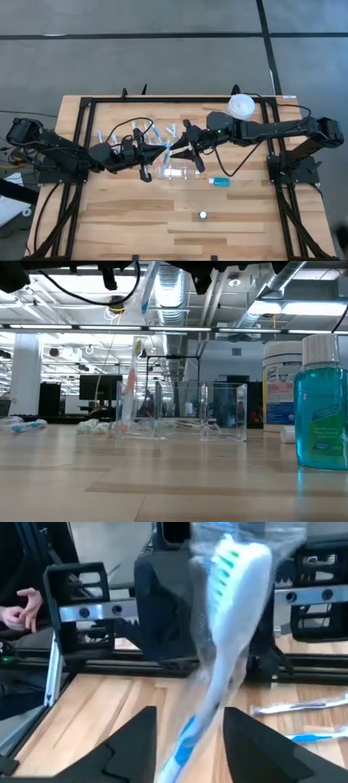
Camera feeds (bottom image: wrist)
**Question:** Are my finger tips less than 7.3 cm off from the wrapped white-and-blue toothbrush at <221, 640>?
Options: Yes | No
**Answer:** Yes

